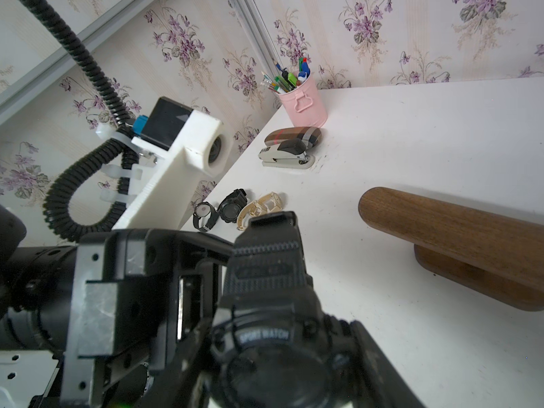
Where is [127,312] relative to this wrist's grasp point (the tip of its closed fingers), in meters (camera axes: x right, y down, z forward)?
(-0.066, -0.006, 0.005)

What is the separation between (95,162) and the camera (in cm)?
14.0

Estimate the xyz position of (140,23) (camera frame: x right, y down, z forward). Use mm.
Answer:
(-297, -382, 528)

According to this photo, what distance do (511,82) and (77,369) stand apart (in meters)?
0.620

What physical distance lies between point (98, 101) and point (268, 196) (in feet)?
1.393

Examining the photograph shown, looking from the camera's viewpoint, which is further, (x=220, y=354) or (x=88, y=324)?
(x=88, y=324)

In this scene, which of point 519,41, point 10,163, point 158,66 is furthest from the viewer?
point 158,66

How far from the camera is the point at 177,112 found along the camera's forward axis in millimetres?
144

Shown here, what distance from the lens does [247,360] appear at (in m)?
0.068

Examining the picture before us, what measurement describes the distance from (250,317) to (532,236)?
257mm

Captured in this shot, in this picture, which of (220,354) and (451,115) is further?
(451,115)

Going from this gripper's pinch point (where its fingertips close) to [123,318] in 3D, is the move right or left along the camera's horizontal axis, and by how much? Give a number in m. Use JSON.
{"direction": "left", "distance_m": 0.066}

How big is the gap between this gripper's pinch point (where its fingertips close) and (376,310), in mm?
253

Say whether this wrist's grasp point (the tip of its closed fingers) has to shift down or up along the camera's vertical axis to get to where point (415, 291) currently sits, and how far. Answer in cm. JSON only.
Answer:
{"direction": "down", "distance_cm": 5.3}

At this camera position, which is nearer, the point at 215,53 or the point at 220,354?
the point at 220,354

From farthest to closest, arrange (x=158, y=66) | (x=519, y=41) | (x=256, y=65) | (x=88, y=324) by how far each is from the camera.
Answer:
(x=256, y=65)
(x=158, y=66)
(x=519, y=41)
(x=88, y=324)

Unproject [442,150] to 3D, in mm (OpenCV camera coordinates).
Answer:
(286, -83, 371)

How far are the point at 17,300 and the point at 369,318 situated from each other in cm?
32.3

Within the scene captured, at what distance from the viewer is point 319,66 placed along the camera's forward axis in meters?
0.656

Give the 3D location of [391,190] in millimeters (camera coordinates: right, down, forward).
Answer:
(150, -16, 281)

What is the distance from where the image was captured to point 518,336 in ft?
0.717

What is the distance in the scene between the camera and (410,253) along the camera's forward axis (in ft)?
1.021

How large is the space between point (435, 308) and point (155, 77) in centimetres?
70.2

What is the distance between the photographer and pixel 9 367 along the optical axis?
0.932ft

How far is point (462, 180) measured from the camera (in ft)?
1.077

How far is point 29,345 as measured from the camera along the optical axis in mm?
124

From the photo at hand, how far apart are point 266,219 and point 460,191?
34.5 cm
